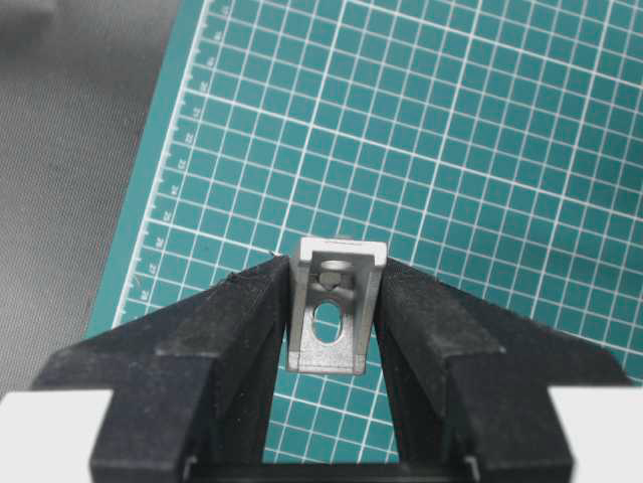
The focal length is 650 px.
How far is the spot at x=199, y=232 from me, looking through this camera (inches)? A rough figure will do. 9 inches
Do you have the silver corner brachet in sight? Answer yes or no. yes
